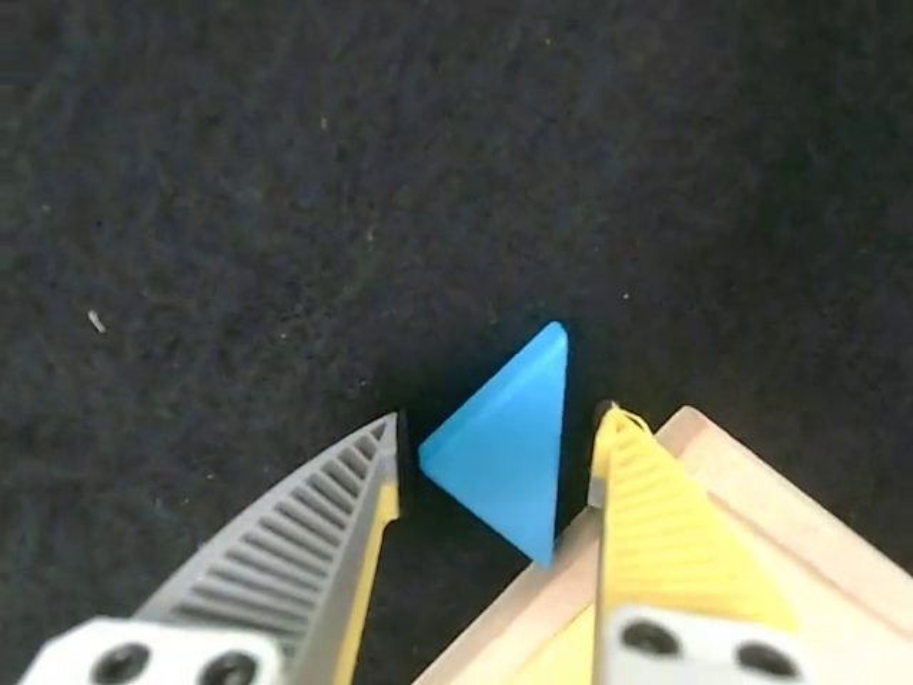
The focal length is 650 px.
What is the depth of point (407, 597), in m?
0.124
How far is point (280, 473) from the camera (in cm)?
11.3
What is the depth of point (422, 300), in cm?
10.3
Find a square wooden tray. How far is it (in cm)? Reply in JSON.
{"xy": [742, 493], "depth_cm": 12.0}
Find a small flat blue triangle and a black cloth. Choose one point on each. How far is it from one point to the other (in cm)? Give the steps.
Small flat blue triangle: at (502, 454), depth ≈ 10.8 cm
Black cloth: at (214, 171), depth ≈ 9.4 cm
Difference in the image plane ≈ 6.1 cm
Depth difference = 10.8 − 9.4 = 1.4 cm
Distance = √(difference in the image plane² + depth difference²) = √(6.1² + 1.4²) = 6.3 cm
